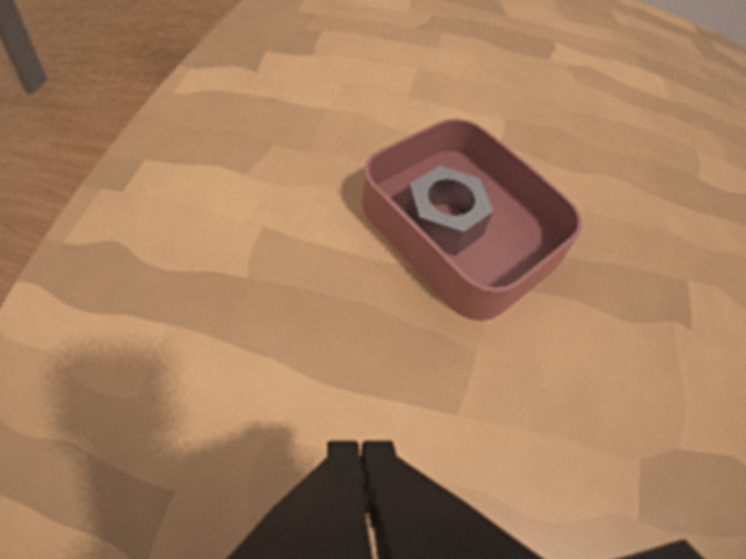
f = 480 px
**Question:** What's the distance between the gripper's fingertips and the nut at column 454, row 196?
a. 0.165 metres
b. 0.085 metres
**Answer:** a.

**Question:** so is the tray at column 510, row 229 left of the tool tip or what
a. Yes
b. No
**Answer:** b.

**Question:** Lateral shift needed to align the end effector with point column 648, row 516?
a. right: 0.137 metres
b. left: 0.137 metres
**Answer:** a.

**Question:** How far off is point column 86, row 287 from the fingertips in each gripper direction?
a. left: 0.136 metres / down: 0.022 metres / forward: 0.118 metres
b. right: 0.136 metres / down: 0.022 metres / forward: 0.118 metres
c. left: 0.136 metres / up: 0.022 metres / forward: 0.118 metres
d. right: 0.136 metres / up: 0.022 metres / forward: 0.118 metres
**Answer:** c.

